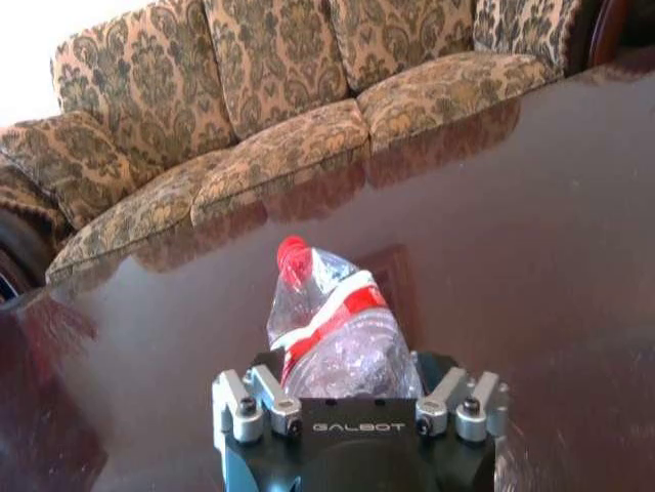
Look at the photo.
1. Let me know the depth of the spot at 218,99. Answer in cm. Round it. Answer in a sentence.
The depth of the spot at 218,99 is 144cm.
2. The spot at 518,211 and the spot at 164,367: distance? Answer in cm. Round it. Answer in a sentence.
Between the spot at 518,211 and the spot at 164,367, the distance is 36cm.
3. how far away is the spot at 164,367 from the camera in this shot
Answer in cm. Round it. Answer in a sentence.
The distance from the camera to the spot at 164,367 is 32cm.
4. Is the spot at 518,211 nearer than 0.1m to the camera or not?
No
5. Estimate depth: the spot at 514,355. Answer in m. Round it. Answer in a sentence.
The depth of the spot at 514,355 is 0.21m.
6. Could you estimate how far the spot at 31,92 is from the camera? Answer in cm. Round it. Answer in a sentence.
Seen from the camera, the spot at 31,92 lies at a depth of 174cm.
